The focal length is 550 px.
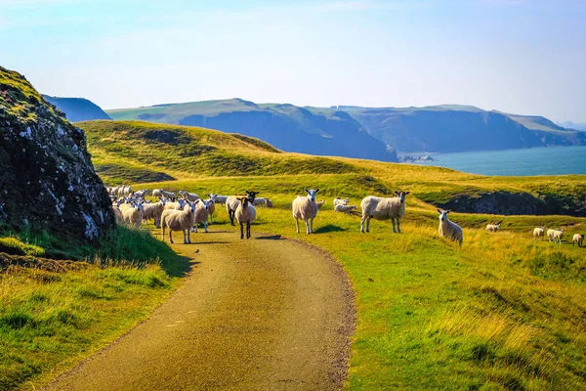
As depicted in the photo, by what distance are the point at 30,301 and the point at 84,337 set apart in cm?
211

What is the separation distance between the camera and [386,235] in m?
29.7

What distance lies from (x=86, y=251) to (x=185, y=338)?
364 inches

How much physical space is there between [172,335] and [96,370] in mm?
2511

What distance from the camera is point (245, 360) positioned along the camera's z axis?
12570 millimetres

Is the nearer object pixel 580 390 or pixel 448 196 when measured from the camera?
pixel 580 390

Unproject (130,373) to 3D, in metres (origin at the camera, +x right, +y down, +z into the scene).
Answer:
(-3.52, 3.86, 11.91)

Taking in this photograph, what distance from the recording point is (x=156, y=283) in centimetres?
1975

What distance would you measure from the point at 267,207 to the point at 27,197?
1247 inches

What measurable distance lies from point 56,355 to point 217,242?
17.9 meters

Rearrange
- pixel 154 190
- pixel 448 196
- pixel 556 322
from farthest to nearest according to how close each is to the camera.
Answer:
pixel 448 196
pixel 154 190
pixel 556 322

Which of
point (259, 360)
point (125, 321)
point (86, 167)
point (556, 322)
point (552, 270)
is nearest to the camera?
point (259, 360)

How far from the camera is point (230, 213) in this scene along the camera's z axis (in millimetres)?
40125

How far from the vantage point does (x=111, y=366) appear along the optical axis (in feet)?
40.4

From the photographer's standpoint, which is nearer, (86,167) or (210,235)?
(86,167)

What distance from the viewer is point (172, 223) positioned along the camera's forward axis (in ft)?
102

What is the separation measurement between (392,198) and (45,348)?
77.1 ft

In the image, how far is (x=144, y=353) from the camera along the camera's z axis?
13.1 meters

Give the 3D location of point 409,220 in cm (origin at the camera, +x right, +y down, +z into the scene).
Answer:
(1071, 229, 5041)

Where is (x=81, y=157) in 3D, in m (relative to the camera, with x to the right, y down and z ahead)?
(-10.27, -1.83, 26.67)

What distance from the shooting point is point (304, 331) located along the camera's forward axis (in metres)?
14.5

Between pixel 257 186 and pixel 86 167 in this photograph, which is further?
pixel 257 186

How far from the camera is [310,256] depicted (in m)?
25.0
